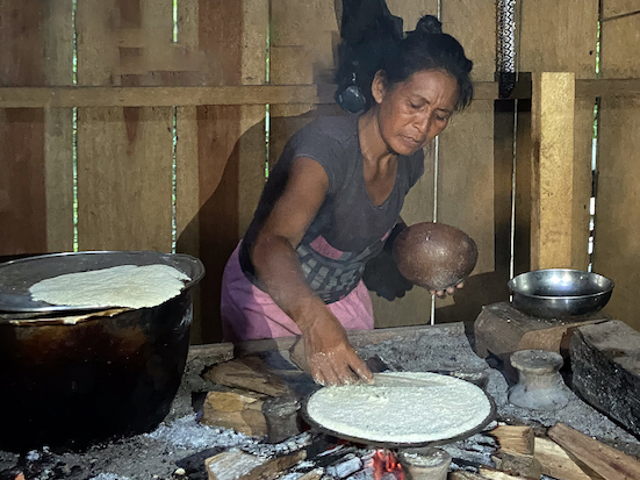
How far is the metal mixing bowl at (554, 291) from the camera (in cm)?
283.2
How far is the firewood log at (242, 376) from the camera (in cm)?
252.7
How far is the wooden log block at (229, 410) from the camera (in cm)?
230.3
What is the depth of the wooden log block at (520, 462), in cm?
202.1
